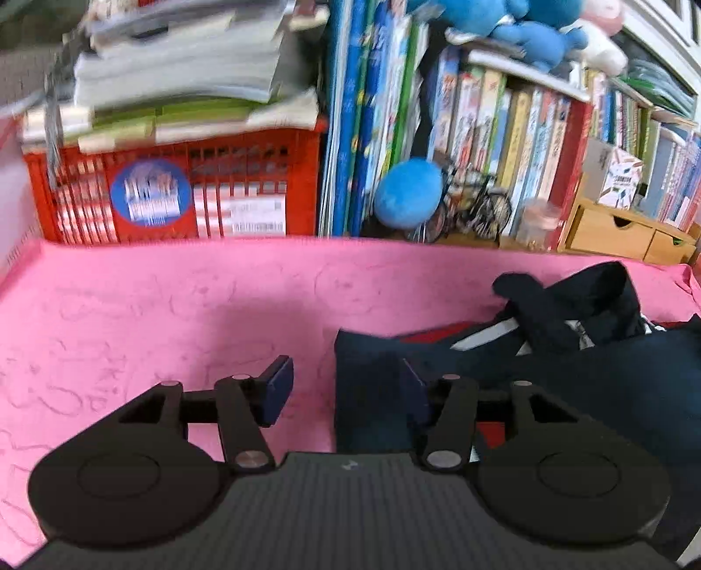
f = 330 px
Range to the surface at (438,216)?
I'd say 36.8 centimeters.

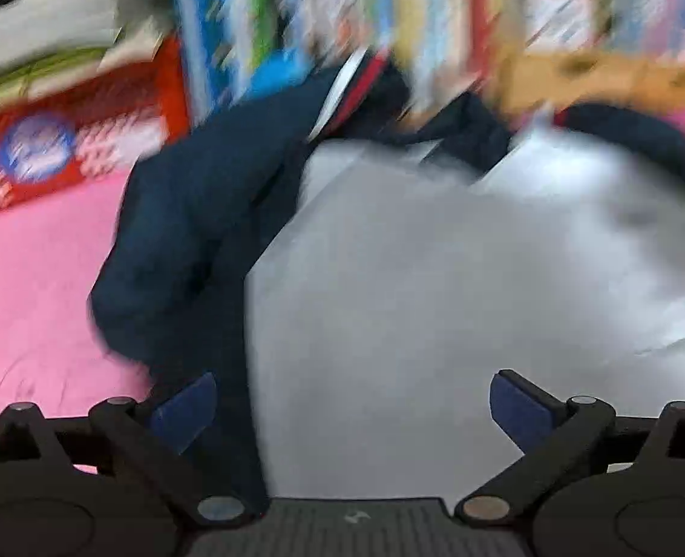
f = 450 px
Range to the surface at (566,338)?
I'd say 22.1 centimeters.

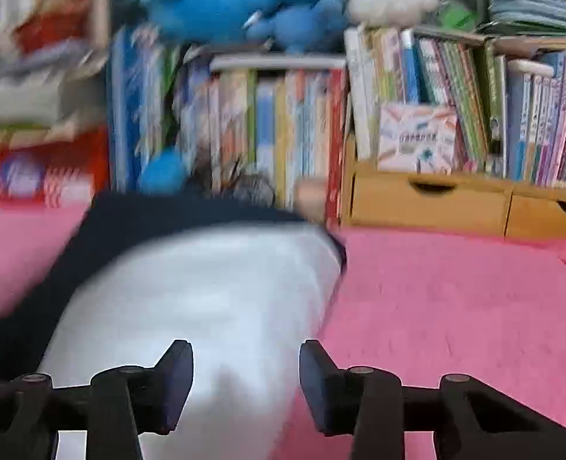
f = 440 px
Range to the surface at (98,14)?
I'd say 57.2 centimeters.

